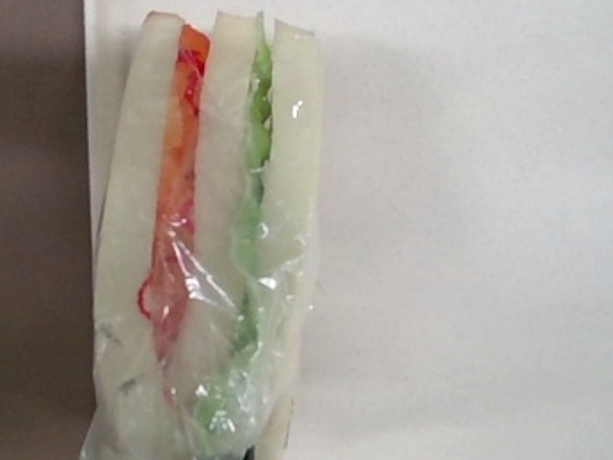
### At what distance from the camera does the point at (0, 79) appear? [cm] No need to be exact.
Around 23 centimetres

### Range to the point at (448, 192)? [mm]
Around 249 millimetres

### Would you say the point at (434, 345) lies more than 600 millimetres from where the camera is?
Nope

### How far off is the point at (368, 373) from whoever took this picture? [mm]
Around 270 millimetres

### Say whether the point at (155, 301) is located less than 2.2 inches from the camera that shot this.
Nope

